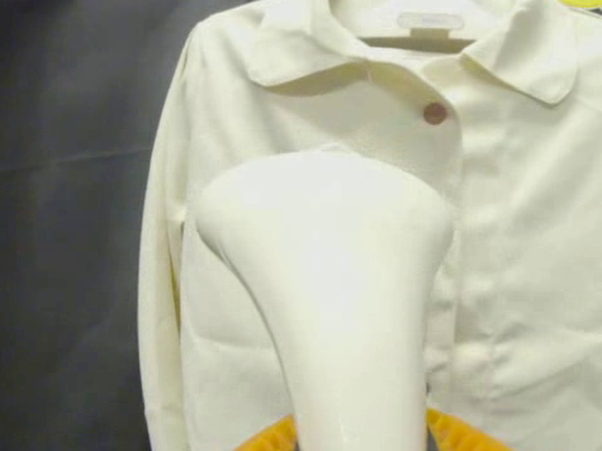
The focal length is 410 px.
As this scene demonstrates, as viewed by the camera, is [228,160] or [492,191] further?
[228,160]

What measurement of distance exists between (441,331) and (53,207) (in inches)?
16.56

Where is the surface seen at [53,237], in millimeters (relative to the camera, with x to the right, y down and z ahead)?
(-283, 13, 411)

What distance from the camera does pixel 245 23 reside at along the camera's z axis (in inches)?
11.52

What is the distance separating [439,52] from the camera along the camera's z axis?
0.253 m

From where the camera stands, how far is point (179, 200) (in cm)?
31.5

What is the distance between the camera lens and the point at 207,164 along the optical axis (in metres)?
0.292

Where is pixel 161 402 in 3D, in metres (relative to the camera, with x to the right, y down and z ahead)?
(-0.128, 0.172, 0.318)

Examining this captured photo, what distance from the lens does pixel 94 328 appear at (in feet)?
1.398

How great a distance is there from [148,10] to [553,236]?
57.8 cm

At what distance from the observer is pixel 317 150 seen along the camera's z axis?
269mm

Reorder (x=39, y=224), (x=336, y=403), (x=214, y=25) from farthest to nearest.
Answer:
(x=39, y=224), (x=214, y=25), (x=336, y=403)

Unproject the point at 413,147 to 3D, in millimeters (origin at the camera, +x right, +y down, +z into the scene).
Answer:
(70, -57, 251)

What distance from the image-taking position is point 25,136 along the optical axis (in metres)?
0.391

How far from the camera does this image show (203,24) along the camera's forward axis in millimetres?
310

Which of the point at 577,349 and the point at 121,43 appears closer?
the point at 577,349

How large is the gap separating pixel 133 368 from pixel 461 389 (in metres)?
0.374

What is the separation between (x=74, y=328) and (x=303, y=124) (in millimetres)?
366

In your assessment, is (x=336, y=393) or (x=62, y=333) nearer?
(x=336, y=393)

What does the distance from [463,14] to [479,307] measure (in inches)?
9.34

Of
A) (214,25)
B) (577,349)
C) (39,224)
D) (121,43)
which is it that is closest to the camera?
(577,349)

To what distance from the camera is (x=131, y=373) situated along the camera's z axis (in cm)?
43.9

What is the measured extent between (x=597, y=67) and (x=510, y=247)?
0.556 feet
